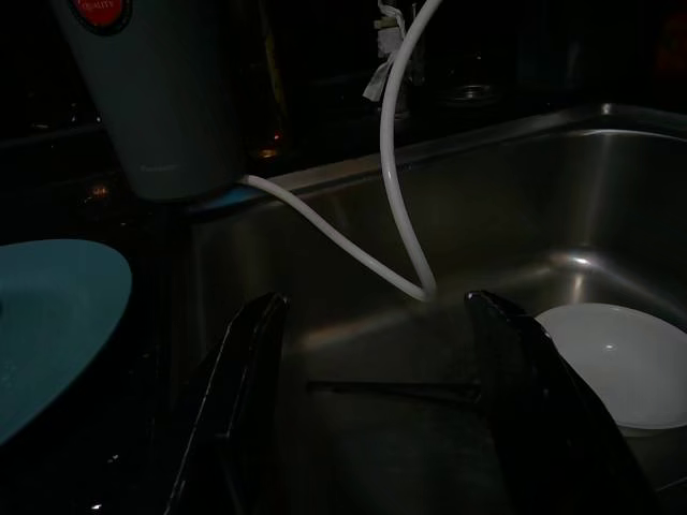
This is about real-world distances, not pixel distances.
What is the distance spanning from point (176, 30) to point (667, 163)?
49.6 cm

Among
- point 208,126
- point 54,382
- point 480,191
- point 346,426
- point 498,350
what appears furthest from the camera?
point 480,191

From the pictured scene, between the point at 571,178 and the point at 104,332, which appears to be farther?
the point at 571,178

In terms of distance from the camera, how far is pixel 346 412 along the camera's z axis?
0.438 metres

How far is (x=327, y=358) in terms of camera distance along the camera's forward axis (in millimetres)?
491

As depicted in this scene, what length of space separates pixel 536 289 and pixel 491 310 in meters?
0.495

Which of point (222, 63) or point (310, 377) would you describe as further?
point (310, 377)

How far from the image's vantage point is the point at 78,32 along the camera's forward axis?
31.1 cm

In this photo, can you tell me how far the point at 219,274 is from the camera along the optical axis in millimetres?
381

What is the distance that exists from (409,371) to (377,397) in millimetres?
49

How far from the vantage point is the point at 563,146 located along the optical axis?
0.505 m

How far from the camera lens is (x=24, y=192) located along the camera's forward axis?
446mm

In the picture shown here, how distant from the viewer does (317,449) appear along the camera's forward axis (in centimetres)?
40.9

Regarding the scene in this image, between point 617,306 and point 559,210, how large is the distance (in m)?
0.137

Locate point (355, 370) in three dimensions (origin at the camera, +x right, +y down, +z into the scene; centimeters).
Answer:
(1.1, 12.4, 47.8)

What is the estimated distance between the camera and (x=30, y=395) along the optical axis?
7.56 inches

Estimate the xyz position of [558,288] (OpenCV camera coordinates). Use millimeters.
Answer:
(265, 38, 541)

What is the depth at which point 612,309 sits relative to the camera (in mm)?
458

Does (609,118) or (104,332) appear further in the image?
(609,118)

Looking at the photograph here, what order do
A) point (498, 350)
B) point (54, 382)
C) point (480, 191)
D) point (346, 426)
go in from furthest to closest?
1. point (480, 191)
2. point (346, 426)
3. point (54, 382)
4. point (498, 350)

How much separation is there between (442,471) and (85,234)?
1.189 ft

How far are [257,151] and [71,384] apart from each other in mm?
297

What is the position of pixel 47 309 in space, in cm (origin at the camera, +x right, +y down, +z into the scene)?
(-17.2, 3.0, 25.1)
